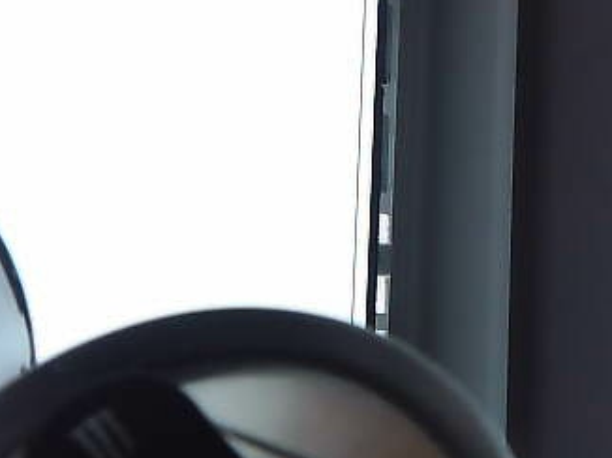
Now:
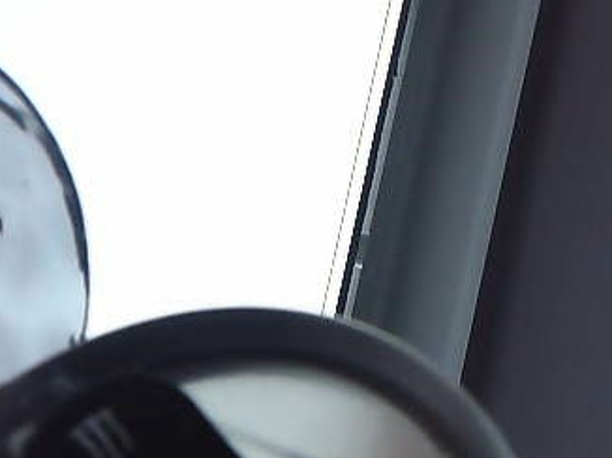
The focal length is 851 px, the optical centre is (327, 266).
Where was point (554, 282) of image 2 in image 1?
[585, 258]
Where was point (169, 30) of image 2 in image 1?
[139, 81]
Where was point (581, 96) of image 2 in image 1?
[577, 70]
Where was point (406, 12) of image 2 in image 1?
[385, 21]
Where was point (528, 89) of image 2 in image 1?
[524, 73]
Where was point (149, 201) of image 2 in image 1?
[148, 246]
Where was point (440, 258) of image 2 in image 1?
[465, 255]
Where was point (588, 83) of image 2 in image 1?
[582, 56]
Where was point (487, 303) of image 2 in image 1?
[521, 291]
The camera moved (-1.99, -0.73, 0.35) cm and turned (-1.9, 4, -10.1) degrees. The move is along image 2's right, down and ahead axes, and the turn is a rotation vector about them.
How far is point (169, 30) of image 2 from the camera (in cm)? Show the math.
Match in image 1: (139, 81)
Lens distortion: small
Corrected for the turn = (139, 81) rotated by (1.9, -4, 10.1) degrees = (113, 12)
Parallax in x = 113 - 169 = -56 px
Pixels from centre = 113 - 327 = -214 px
Depth = (focal length * move right - pixels from centre * move ahead) / parallax = (851 * (-1.99) - (-214) * 0.35) / (-56) = (-1693.49 - (-74.9)) / (-56) = -1618.59 / (-56) = 28.9 cm
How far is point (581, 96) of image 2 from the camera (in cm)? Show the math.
Match in image 1: (577, 70)
Lens distortion: small
Corrected for the turn = (577, 70) rotated by (1.9, -4, 10.1) degrees = (548, 86)
Parallax in x = 548 - 581 = -33 px
Pixels from centre = 548 - 327 = 221 px
Depth = (focal length * move right - pixels from centre * move ahead) / parallax = (851 * (-1.99) - 221 * 0.35) / (-33) = (-1693.49 - 77.35) / (-33) = -1770.84 / (-33) = 53.7 cm
